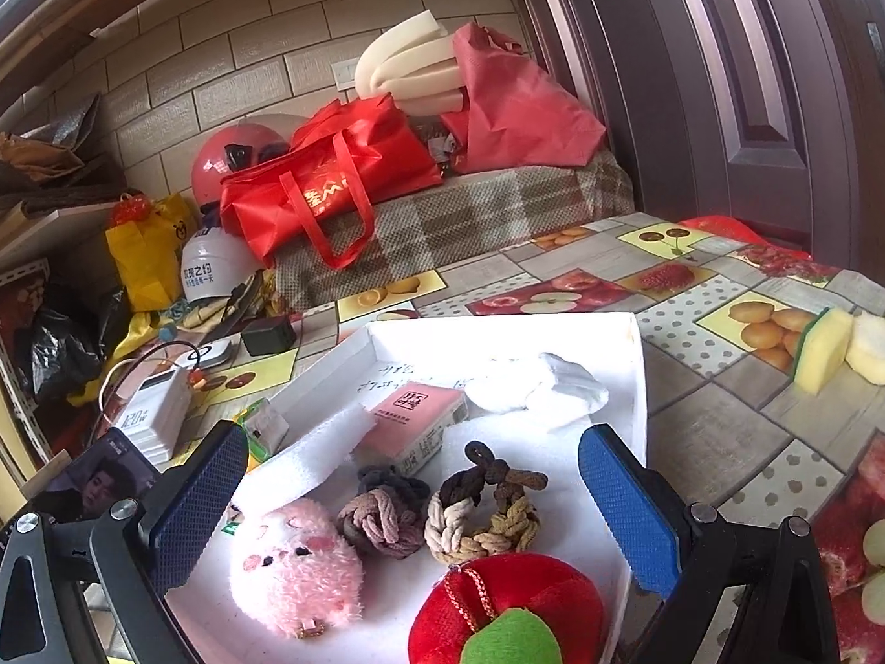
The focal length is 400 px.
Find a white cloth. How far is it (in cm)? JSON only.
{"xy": [541, 381], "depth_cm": 20.6}
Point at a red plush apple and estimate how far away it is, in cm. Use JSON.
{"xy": [502, 633], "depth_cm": 8.5}
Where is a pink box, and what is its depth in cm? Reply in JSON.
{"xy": [418, 420], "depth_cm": 24.0}
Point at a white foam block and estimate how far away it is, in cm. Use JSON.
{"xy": [308, 452], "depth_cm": 16.6}
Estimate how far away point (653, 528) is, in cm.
6.3
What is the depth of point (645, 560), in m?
0.063
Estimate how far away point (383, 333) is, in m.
0.381
